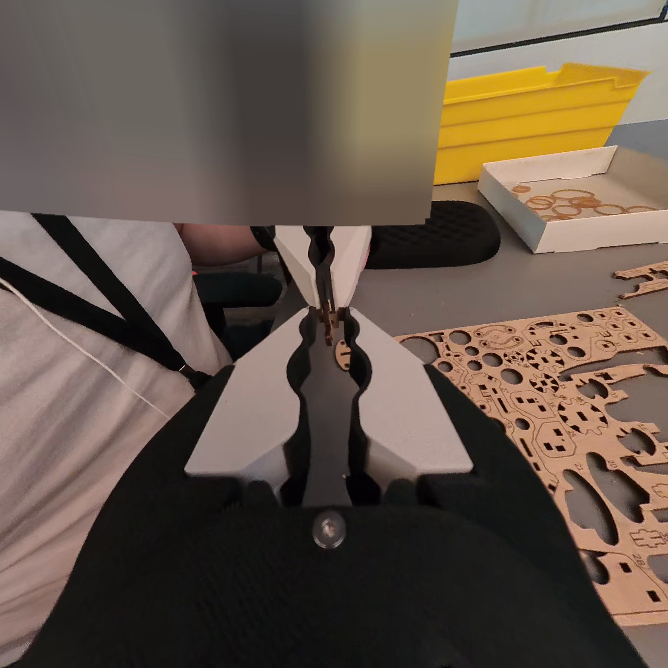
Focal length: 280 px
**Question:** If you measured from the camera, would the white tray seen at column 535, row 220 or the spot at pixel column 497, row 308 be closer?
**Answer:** The spot at pixel column 497, row 308

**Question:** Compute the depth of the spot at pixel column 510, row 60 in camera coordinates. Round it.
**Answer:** 200 cm

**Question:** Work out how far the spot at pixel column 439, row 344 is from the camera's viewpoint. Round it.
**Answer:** 21 cm

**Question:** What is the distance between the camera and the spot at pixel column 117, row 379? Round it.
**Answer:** 18 cm

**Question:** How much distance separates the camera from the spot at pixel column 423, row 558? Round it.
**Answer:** 5 cm

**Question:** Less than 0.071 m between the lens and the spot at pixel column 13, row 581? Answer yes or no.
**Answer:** No

